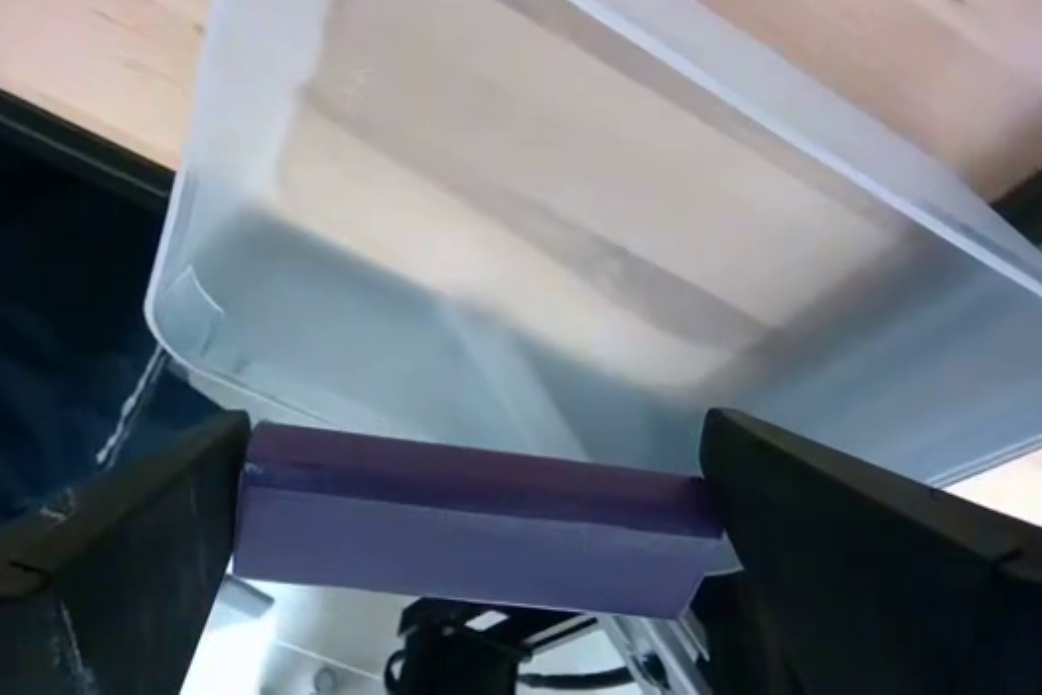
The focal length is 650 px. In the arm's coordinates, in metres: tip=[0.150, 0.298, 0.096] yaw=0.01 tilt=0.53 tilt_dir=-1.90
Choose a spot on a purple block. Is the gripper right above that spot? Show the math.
Purple block: at (475, 517)
Where the gripper would land: (494, 444)
Error right in the picture ≈ -0.001 m
Error up in the picture ≈ 0.003 m
Picture right, in the arm's axes = (cos(yaw), sin(yaw)) = (cos(0.01), sin(0.01)) = (1.000, 0.010)
Picture up, in the arm's axes = (-sin(yaw), cos(yaw)) = (-0.010, 1.000)
Move = error right × picture right + error up × picture up = -0.001 × (1.000, 0.010) + 0.003 × (-0.010, 1.000) = (-0.001, 0.003) m
Target = tip + move = (0.150, 0.298) + (-0.001, 0.003) = (0.149, 0.301) m
Distance to move = √((-0.001)² + 0.003²) = 0.003 m
Lined up (within 0.02 m)? 0.003 < 0.02, so yes
